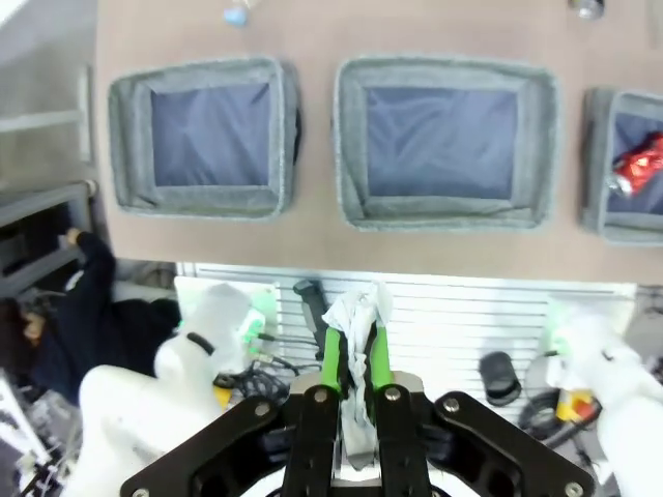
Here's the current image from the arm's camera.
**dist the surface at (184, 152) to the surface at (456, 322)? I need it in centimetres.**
62.0 cm

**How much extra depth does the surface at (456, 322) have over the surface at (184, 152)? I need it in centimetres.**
20.5 cm

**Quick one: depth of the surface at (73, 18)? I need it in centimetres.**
127.6 cm

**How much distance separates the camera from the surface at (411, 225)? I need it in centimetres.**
47.9 cm

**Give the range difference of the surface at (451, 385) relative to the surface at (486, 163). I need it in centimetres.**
32.5 cm

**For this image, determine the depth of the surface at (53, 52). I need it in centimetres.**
134.8 cm

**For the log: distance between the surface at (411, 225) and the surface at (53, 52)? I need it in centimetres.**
206.9 cm

